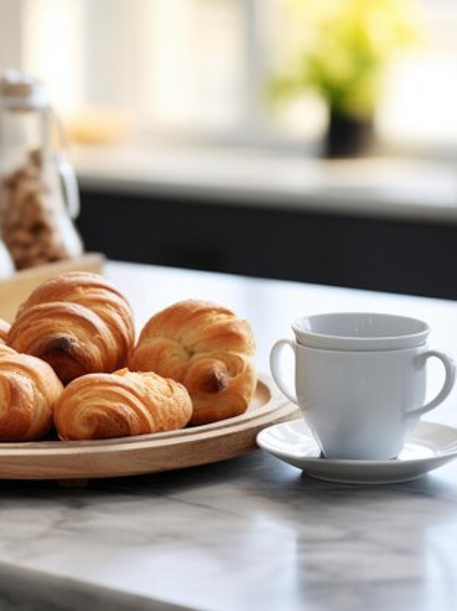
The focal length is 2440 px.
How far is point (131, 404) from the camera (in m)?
1.618
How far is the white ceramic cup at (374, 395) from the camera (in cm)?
160.6
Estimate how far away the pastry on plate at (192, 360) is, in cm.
168.5
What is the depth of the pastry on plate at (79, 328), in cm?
171.3
